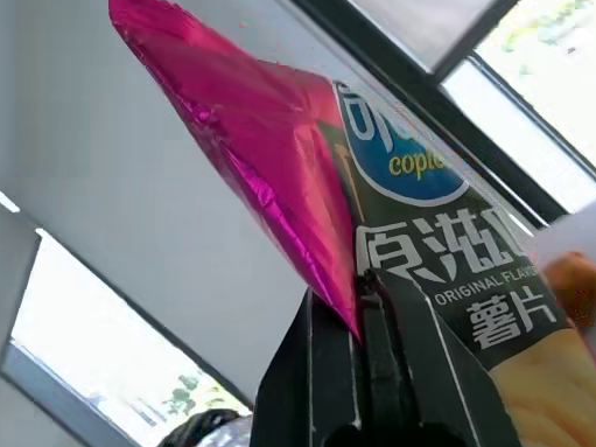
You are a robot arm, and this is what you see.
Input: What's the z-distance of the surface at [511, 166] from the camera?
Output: 88.7 cm
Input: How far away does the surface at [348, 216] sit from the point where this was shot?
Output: 11.1 cm
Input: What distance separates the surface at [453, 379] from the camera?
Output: 6.4 cm
